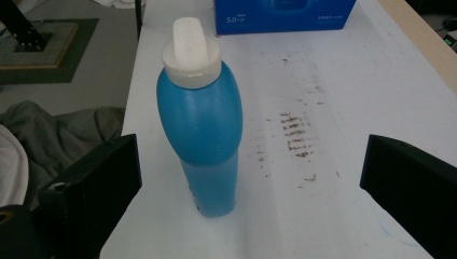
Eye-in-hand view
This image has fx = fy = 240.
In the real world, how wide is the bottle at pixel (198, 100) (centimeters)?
4.9 cm.

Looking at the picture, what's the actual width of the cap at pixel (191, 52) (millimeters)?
30 mm.

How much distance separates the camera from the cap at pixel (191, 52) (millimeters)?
119 mm.

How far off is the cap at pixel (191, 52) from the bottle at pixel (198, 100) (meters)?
0.026 m.

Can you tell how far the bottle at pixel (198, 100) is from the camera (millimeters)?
131 mm.

